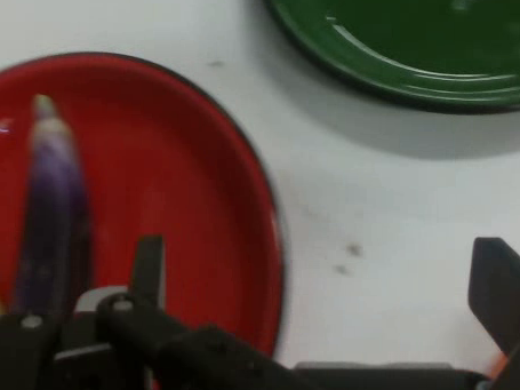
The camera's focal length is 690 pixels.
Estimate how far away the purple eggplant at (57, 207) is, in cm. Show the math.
True size ≈ 3.2 cm
Edge pixels: (26, 204), (89, 211)
Size in the image = √((89 - 26)² + (211 - 204)²) = 63 px
Distance from the camera = focal length × true size / size in the image = 690 × 3.2 / 63 = 35.0 cm
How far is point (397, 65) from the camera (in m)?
0.356
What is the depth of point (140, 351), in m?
0.118
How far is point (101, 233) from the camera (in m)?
0.368
